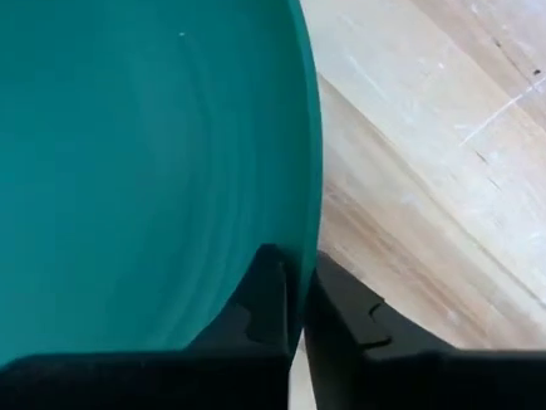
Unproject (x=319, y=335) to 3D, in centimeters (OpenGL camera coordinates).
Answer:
(0.9, -2.6, -8.3)

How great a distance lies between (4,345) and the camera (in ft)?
0.509

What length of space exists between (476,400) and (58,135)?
6.13 inches

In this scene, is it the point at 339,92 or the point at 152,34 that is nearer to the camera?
the point at 152,34

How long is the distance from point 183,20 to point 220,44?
18mm

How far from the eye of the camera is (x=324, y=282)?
0.084 metres

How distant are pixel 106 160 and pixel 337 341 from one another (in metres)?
0.113

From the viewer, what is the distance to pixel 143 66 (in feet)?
0.462

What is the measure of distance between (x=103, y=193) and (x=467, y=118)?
14.3 centimetres

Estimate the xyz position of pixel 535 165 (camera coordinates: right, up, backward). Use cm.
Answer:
(10.4, 1.6, -16.3)

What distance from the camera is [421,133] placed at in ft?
0.532

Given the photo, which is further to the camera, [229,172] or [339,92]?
[339,92]

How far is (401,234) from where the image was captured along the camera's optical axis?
0.167 metres

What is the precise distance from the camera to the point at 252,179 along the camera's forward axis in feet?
0.410

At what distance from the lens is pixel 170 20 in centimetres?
13.2

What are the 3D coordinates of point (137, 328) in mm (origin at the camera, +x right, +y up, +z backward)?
(-50, -46, -149)

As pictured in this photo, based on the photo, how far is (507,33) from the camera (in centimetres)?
15.7

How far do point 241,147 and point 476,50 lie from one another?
10.3 centimetres

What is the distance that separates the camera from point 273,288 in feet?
0.262

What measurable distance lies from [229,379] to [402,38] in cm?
15.6

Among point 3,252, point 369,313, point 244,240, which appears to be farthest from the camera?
point 3,252

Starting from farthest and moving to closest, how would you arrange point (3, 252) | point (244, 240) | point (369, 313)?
point (3, 252), point (244, 240), point (369, 313)
